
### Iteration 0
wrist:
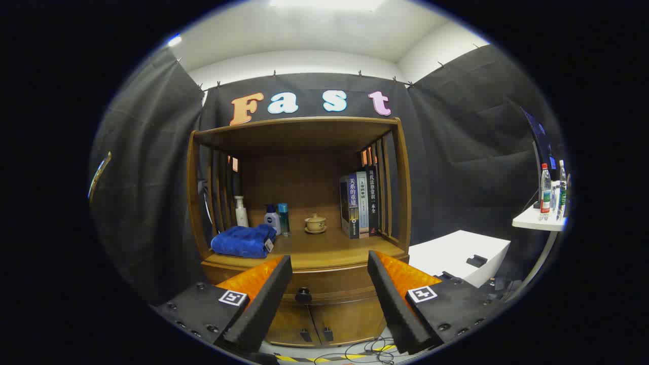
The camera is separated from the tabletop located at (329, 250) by 45 cm.
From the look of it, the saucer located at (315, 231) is 63 cm from the camera.

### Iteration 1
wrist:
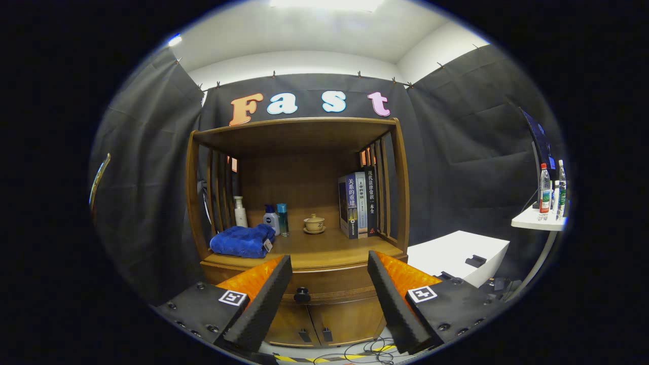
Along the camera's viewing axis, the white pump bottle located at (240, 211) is 59 cm out.
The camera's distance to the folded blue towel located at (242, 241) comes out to 39 cm.
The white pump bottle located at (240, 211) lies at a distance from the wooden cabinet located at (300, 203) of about 27 cm.
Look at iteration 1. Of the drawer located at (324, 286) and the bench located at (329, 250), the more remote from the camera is the bench.
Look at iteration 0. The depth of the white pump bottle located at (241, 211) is 59 cm.
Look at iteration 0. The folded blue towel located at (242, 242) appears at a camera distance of 39 cm.
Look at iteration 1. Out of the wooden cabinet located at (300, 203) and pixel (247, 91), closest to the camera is the wooden cabinet located at (300, 203).
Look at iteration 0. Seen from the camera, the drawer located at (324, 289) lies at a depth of 35 cm.
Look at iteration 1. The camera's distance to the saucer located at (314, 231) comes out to 63 cm.
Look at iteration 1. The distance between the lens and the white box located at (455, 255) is 48 cm.
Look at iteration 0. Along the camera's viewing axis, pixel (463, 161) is 95 cm out.
